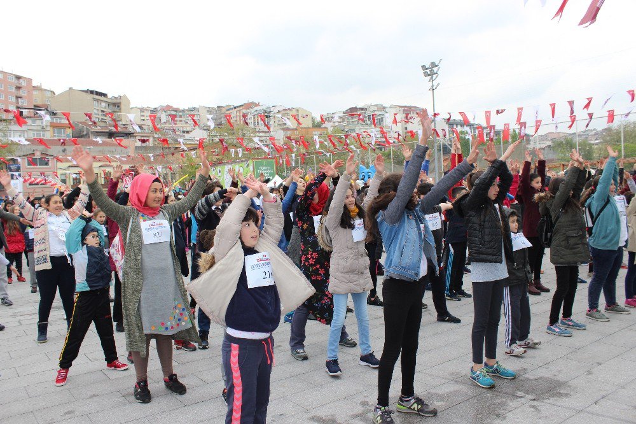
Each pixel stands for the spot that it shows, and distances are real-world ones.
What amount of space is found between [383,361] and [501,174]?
1974 millimetres

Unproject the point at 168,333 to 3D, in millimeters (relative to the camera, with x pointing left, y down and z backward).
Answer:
(1303, 1059, -4297)

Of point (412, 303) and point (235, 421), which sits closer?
point (235, 421)

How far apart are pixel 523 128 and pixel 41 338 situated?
15.5m

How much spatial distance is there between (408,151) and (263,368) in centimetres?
297

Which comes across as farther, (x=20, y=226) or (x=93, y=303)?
(x=20, y=226)

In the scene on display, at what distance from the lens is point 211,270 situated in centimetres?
305

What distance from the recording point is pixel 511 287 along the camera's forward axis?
5047 mm

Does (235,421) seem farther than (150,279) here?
No

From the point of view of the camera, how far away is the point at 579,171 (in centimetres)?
577

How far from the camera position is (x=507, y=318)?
5059mm

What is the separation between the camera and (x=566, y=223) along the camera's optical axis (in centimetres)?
599

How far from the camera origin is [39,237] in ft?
21.9

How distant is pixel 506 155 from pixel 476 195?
0.45 metres

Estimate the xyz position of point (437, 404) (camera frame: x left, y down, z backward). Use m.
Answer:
(-0.98, 1.58, -4.04)

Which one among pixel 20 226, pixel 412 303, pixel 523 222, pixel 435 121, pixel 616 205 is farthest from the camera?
pixel 435 121

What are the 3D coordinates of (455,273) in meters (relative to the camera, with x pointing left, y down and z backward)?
(-2.22, 0.99, -7.97)

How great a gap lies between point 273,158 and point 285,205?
71.7 ft

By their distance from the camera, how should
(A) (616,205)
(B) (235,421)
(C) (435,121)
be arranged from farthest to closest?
(C) (435,121) → (A) (616,205) → (B) (235,421)

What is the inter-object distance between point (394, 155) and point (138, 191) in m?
31.2

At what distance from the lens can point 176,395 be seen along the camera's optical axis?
4461 mm

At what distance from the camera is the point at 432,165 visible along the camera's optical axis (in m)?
23.9

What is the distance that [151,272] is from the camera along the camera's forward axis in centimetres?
427
